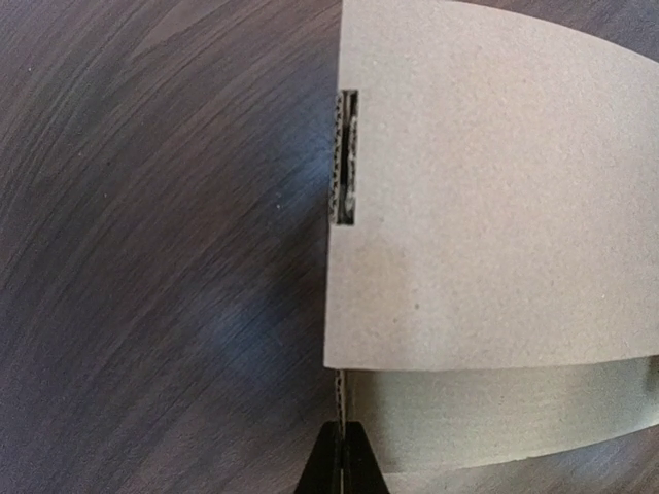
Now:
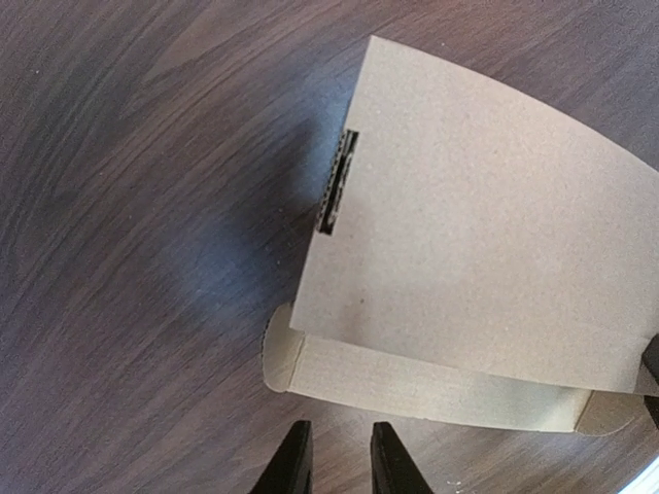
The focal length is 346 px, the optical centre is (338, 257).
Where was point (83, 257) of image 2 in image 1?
[56, 246]
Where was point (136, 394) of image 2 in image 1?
[107, 410]
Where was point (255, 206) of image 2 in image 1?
[240, 165]
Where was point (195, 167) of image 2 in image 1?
[175, 132]
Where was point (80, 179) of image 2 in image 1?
[60, 163]
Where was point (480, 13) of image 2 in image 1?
out of view
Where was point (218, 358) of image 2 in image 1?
[199, 358]
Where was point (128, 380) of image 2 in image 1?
[98, 391]
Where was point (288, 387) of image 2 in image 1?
moved
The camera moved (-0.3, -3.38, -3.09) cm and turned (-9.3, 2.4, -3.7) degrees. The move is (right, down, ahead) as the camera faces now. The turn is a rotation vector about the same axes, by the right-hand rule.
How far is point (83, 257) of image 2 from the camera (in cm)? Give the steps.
In image 1: (56, 246)
Lens distortion: too large to triangulate
Depth by eye ≈ 14.8 cm
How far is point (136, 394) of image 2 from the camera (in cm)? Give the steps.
In image 1: (107, 410)
Lens distortion: too large to triangulate
Depth by eye ≈ 15.9 cm
